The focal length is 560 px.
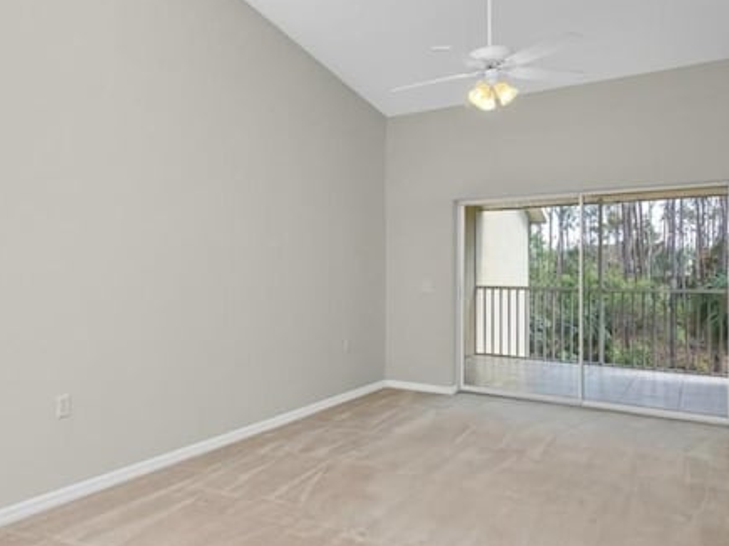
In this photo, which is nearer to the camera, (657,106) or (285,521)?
(285,521)

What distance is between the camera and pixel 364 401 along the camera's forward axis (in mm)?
5794

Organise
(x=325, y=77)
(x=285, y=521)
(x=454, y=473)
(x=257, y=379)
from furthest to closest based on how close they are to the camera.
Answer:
(x=325, y=77)
(x=257, y=379)
(x=454, y=473)
(x=285, y=521)

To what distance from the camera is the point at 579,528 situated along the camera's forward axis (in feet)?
9.94

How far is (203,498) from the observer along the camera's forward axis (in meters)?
3.21

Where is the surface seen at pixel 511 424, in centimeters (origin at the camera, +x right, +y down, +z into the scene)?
(126, 131, 501)

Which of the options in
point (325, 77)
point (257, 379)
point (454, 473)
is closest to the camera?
point (454, 473)

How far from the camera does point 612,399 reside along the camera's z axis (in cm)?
569

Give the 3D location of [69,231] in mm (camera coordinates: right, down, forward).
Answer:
(-1702, -236, 3099)

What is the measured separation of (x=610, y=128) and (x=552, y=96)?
0.63 meters

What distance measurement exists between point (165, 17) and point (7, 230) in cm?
184

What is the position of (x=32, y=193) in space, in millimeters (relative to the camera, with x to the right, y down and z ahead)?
(-1805, -433, 2903)

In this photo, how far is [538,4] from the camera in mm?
4241

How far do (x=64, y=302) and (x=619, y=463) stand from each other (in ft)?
12.4

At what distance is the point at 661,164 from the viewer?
5.19 metres

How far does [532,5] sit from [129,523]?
435 centimetres

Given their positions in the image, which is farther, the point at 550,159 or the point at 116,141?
the point at 550,159

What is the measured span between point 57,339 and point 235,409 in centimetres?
163

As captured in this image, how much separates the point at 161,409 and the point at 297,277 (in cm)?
177

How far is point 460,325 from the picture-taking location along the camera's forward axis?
245 inches

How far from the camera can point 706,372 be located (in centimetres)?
553

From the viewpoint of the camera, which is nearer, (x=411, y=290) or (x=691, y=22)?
(x=691, y=22)

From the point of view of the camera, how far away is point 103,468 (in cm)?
331
